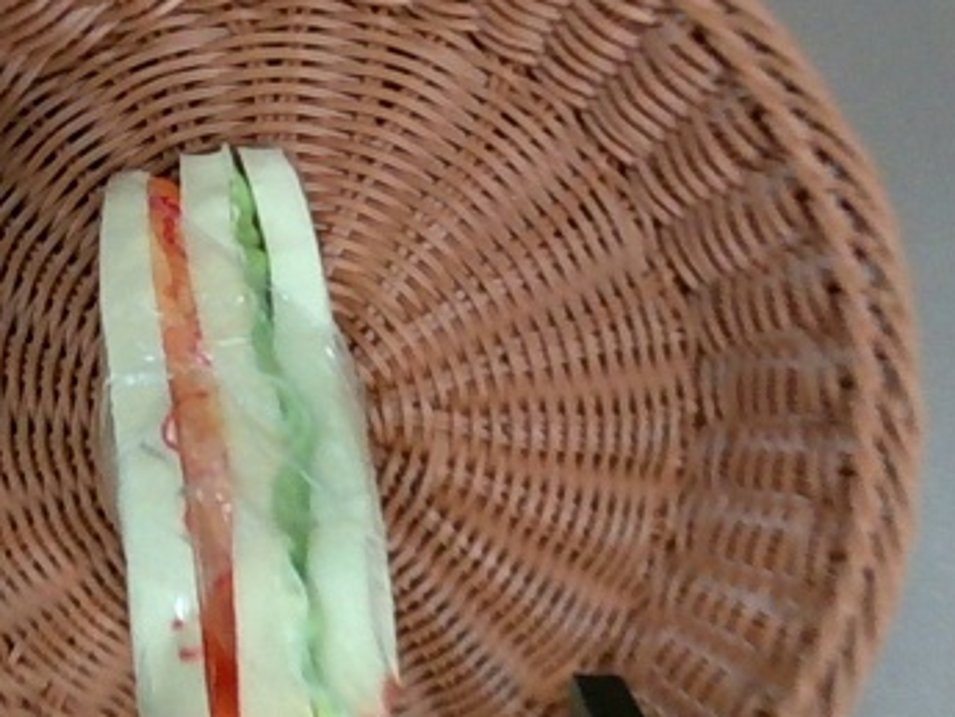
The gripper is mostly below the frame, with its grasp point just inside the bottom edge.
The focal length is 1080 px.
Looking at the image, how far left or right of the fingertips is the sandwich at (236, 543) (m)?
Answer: 0.006m left
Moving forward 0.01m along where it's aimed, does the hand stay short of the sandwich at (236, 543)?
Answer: yep
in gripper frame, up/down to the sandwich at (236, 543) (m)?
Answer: 0.011m up
